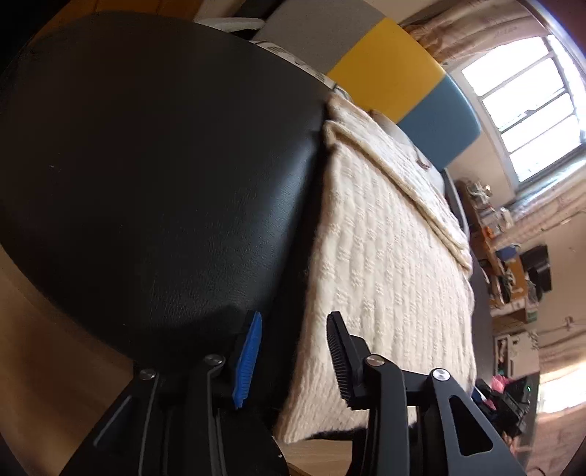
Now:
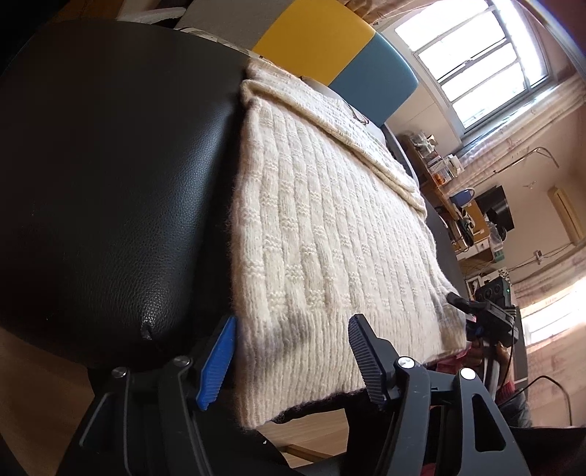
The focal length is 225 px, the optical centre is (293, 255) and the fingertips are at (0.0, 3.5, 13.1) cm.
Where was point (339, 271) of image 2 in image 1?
[388, 326]
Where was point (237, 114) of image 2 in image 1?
[319, 155]
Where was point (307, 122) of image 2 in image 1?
[380, 172]
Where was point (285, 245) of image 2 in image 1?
[351, 299]
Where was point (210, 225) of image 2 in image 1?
[289, 269]
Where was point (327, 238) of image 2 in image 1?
[384, 295]
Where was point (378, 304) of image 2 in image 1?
[412, 358]
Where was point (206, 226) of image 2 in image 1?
[284, 269]
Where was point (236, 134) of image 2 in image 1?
[318, 179]
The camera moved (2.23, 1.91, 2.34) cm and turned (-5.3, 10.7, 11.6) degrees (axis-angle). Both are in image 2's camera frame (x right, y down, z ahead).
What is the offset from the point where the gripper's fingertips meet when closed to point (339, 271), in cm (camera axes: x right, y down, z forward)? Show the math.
Match in image 1: (388, 326)
Lens distortion: too large to triangulate
Depth ≈ 17.7 cm
Right of the camera = (x - centre x) · depth / focal length = (339 - 293) · 17.7 / 225 = 3.6 cm
Down from the camera = (y - centre y) · depth / focal length = (271 - 255) · 17.7 / 225 = 1.3 cm
Offset = (right, down, depth) - fingertips = (3.6, 1.3, 17.7) - (0.0, 3.5, 13.1) = (3.6, -2.2, 4.6) cm
Would the fingertips close on that exact spot? no
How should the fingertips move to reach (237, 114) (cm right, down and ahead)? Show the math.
Match in image 1: (319, 155)
Lens distortion: too large to triangulate
Depth ≈ 21.3 cm
Right of the camera ≈ -6.3 cm
Down from the camera ≈ -16.1 cm
Offset = (right, down, depth) - fingertips = (-6.3, -16.1, 21.3) - (0.0, 3.5, 13.1) = (-6.3, -19.6, 8.2) cm
Would the fingertips close on that exact spot? no
